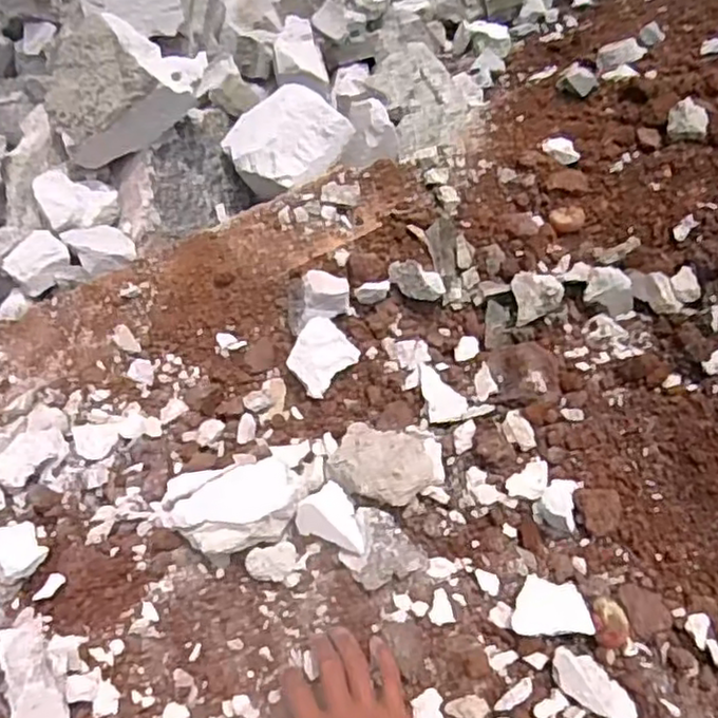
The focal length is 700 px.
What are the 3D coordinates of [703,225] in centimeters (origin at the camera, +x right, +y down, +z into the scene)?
(43.1, -16.7, 88.0)

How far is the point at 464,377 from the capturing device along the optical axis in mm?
816

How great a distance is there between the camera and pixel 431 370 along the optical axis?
0.821 m

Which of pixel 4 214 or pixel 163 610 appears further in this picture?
pixel 4 214

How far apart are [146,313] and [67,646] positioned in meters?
0.402

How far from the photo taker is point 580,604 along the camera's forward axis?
63.1 centimetres

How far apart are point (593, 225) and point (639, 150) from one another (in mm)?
134

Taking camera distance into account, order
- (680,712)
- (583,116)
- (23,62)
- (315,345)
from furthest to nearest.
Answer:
1. (23,62)
2. (583,116)
3. (315,345)
4. (680,712)

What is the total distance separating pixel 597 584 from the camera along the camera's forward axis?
666mm

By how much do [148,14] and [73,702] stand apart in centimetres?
95.6

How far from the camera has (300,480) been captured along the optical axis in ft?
2.371

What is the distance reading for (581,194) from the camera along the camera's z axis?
3.101ft

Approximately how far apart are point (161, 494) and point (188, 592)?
11.5 cm

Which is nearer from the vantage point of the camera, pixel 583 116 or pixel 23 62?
pixel 583 116

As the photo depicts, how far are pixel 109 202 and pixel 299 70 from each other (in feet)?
1.364

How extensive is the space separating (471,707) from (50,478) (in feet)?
1.675

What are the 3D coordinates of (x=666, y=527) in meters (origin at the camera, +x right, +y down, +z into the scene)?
(0.296, 0.162, 0.677)

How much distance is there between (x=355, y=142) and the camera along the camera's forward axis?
3.696 feet

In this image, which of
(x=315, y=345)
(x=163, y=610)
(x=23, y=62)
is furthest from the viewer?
(x=23, y=62)

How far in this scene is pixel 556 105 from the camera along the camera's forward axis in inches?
41.72

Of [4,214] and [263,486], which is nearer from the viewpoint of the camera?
[263,486]

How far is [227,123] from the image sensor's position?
3.778ft

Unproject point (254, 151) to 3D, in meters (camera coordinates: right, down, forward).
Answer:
(-0.152, -0.303, 1.028)
